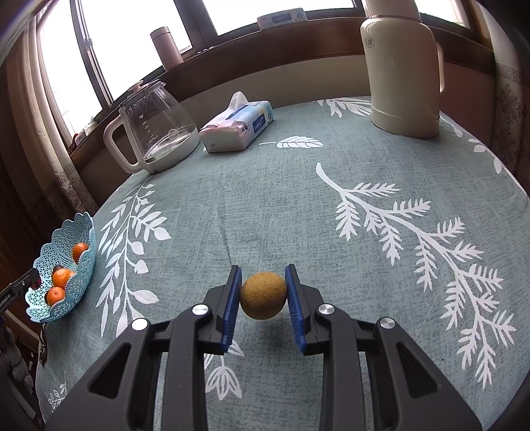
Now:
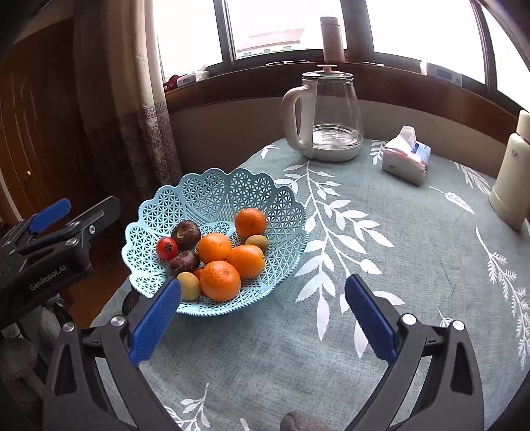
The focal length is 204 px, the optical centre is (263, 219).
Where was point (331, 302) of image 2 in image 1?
[109, 305]
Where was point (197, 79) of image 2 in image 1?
[87, 133]
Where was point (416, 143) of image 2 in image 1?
[245, 105]
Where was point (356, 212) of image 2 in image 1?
[153, 214]
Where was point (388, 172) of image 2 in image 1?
[212, 152]
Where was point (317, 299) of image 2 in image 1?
[104, 304]
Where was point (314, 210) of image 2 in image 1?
[126, 226]
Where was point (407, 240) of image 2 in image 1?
[188, 224]
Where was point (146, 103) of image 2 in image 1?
[56, 171]
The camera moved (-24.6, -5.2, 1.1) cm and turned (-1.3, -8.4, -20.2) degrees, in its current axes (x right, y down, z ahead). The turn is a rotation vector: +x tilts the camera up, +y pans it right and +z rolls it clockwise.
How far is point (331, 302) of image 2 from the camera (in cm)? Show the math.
Match in image 1: (109, 305)
Lens distortion: too large to triangulate
Estimated depth ≈ 18.9 cm
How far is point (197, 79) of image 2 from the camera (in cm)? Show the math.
Match in image 1: (87, 133)
Lens distortion: too large to triangulate
Estimated depth ≈ 67.8 cm
